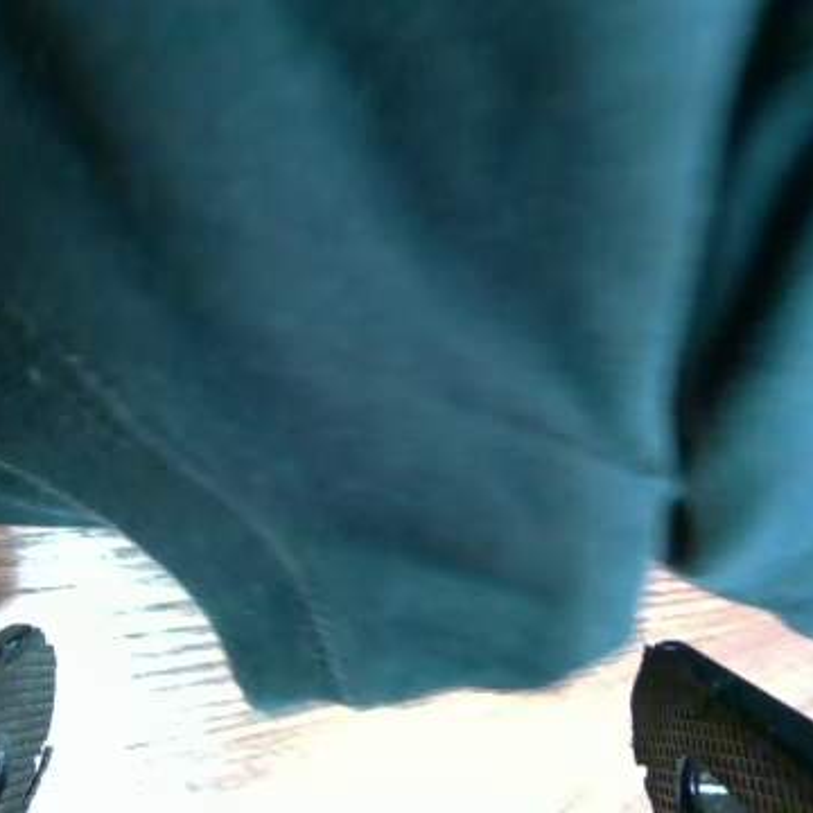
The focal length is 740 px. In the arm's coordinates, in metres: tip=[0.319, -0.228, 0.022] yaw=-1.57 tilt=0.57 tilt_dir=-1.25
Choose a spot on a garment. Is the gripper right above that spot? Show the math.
Garment: pixel (455, 303)
Going straight down, the gripper lands at: (315, 639)
Offset right in the picture: about 0.015 m
Offset up in the picture: about 0.046 m
Picture right, in the arm's axes = (cos(yaw), sin(yaw)) = (cos(-1.57), sin(-1.57)) = (0.001, -1.000)
Picture up, in the arm's axes = (-sin(yaw), cos(yaw)) = (1.000, 0.001)
Move = offset right * picture right + offset up * picture up = 0.015 * (0.001, -1.000) + 0.046 * (1.000, 0.001) = (0.046, -0.015) m
New position = tip + move = (0.319, -0.228) + (0.046, -0.015) = (0.365, -0.243) m
Length of the move = sqrt(0.046^2 + (-0.015)^2) = 0.048 m
Lined up (within 0.02 m)? 0.048 >= 0.02, so no
